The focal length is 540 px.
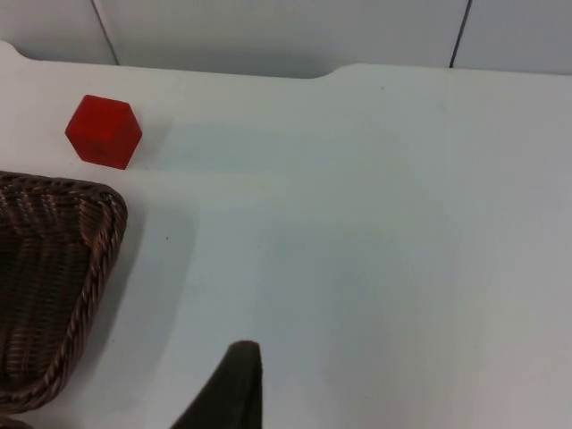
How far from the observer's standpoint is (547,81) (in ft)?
1.97

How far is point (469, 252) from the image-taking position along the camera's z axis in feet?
1.65

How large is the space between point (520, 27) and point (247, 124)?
29.7cm

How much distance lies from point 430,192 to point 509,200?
0.07m

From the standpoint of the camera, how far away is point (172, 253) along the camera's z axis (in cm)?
51.4

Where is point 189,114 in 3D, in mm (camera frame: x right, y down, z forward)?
(-105, -126, 597)

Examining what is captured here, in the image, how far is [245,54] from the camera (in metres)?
0.64

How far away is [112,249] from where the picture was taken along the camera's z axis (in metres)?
0.45

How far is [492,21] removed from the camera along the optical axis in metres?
0.56

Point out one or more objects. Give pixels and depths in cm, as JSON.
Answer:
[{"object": "red cube", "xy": [104, 132], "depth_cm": 52.7}]

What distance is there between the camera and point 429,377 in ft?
1.47

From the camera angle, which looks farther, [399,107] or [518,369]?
[399,107]

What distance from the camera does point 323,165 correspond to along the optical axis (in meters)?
0.56

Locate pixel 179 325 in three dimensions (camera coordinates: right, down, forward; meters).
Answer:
(-0.093, 0.084, 0.479)

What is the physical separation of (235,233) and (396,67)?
273 millimetres

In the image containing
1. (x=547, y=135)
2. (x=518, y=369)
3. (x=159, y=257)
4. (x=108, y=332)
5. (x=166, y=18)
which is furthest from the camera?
(x=166, y=18)

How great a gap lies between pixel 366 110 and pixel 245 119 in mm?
132
